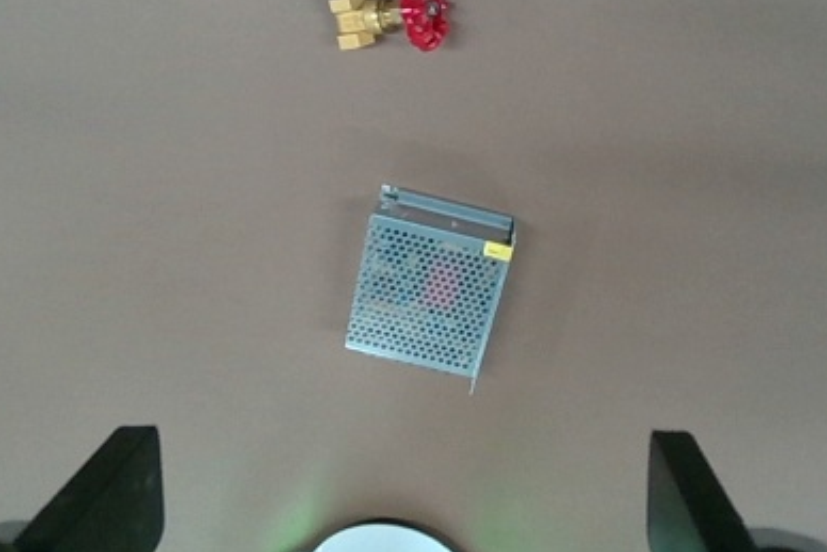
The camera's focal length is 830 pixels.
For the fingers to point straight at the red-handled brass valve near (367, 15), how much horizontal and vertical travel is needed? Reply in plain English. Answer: The planar move that aligns the end effector with the red-handled brass valve near (367, 15) is 47 mm to the left and 123 mm up.
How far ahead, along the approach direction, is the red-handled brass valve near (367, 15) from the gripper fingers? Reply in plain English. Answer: The forward distance from the fingertips along the tool axis to the red-handled brass valve near (367, 15) is 372 mm.
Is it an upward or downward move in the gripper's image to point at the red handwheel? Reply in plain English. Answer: To line up on the red handwheel, the camera view shows the gripper should go up.
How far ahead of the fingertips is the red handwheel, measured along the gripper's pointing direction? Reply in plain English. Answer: Measured along the approach axis, the fingertips are short of the red handwheel by 351 mm.
